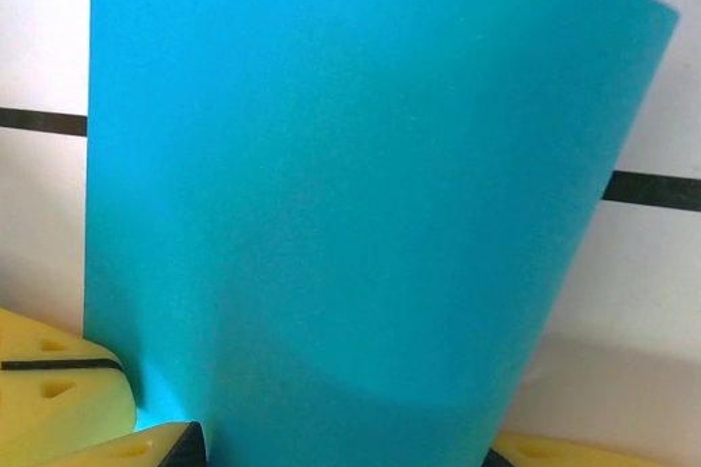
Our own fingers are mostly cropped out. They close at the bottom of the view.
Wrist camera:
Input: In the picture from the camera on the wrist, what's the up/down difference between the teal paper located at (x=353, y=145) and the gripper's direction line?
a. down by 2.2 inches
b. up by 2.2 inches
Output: b. up by 2.2 inches
